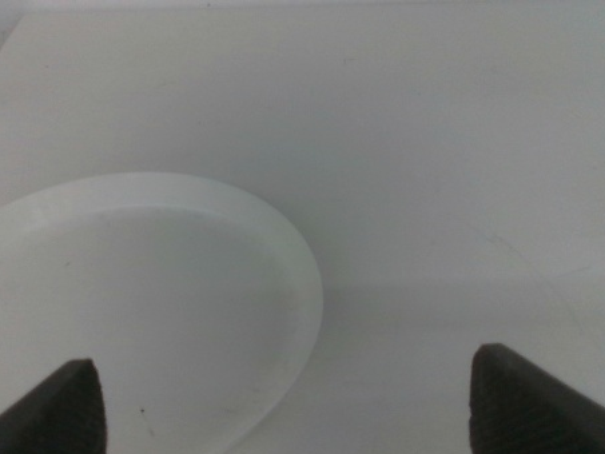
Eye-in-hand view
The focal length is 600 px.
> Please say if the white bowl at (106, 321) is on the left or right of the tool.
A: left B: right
A
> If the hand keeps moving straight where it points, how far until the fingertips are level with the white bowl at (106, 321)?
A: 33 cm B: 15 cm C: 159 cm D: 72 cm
B
